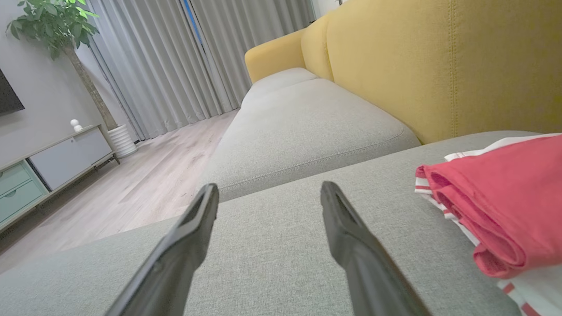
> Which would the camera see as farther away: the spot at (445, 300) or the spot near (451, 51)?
The spot near (451, 51).
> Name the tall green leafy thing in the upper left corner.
It is a potted plant with a long bare trunk.
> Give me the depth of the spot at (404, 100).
0.637 m.
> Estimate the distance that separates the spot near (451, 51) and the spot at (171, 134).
3.489 m.
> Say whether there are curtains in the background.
Yes, grey curtains
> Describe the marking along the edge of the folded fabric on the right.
Red and white stripes
